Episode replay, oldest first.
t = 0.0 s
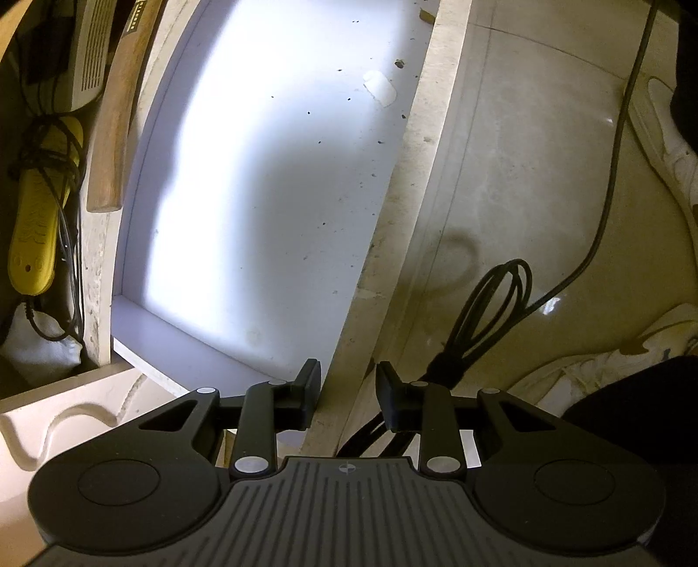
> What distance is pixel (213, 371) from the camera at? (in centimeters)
~23.7 cm.
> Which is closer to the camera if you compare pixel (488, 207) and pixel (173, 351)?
Pixel (488, 207).
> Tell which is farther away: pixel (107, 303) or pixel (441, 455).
Pixel (107, 303).
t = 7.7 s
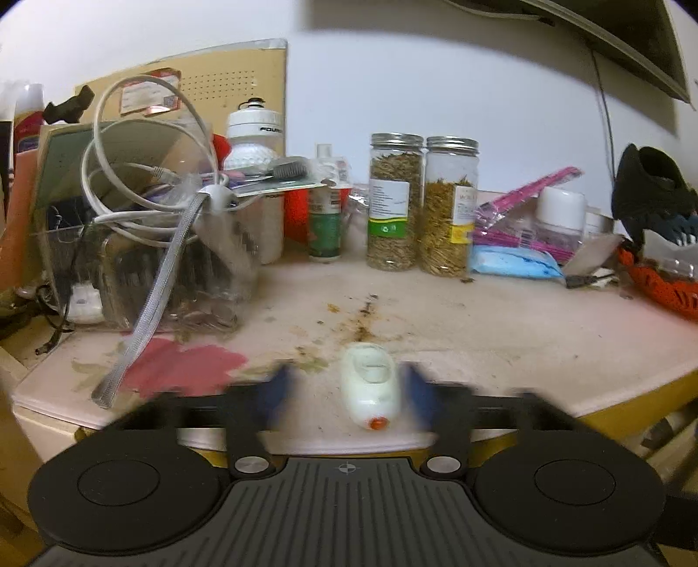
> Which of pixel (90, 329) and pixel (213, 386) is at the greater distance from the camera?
Pixel (90, 329).
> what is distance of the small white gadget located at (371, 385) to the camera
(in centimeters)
~14.1 cm.
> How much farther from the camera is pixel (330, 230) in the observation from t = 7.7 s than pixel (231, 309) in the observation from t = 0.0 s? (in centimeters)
11.3 cm.
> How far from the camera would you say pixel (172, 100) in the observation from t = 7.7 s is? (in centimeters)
~37.9 cm.
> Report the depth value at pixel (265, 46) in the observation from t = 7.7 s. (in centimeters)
~38.6 cm.
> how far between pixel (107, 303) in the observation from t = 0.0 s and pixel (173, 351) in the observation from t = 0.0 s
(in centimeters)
~7.0 cm.
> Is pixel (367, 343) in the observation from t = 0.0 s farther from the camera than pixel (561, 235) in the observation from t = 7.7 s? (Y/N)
N.
